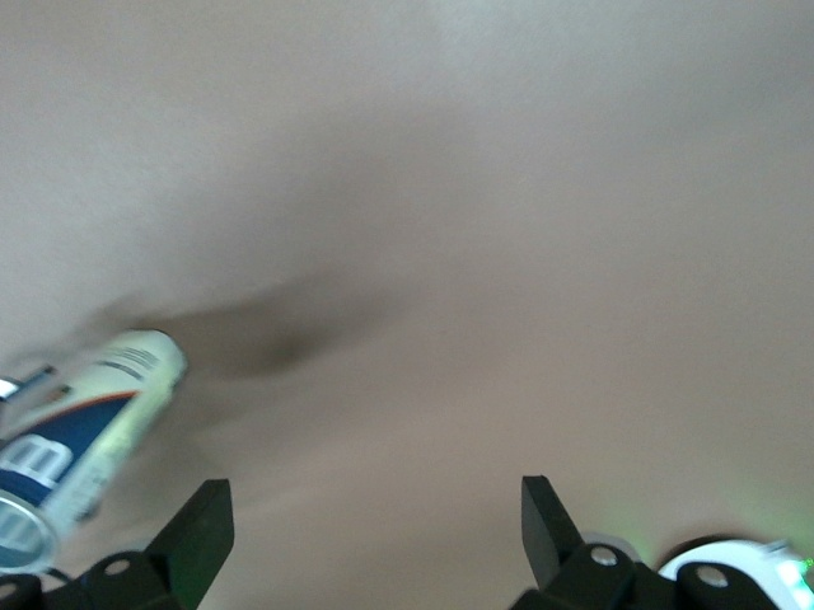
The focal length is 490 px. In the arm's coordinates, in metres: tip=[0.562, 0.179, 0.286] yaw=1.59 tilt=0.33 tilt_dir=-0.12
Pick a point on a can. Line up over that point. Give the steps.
Can: pixel (83, 421)
Spot straight below the gripper: (408, 231)
Offset right in the image ≈ -0.229 m
Offset up in the image ≈ -0.097 m
Image right, in the arm's axes = (cos(yaw), sin(yaw)) = (cos(1.59), sin(1.59)) = (-0.019, 1.000)
Image up, in the arm's axes = (-sin(yaw), cos(yaw)) = (-1.000, -0.019)
Move = offset right · image right + offset up · image up = -0.229 · (-0.019, 1.000) + (-0.097) · (-1.000, -0.019) = (0.101, -0.227) m
Target = tip + move = (0.562, 0.179) + (0.101, -0.227) = (0.663, -0.048) m
Distance to move = √(0.101² + (-0.227)²) = 0.248 m
Lined up before the move (within 0.02 m)? 0.248 ≥ 0.02, so no
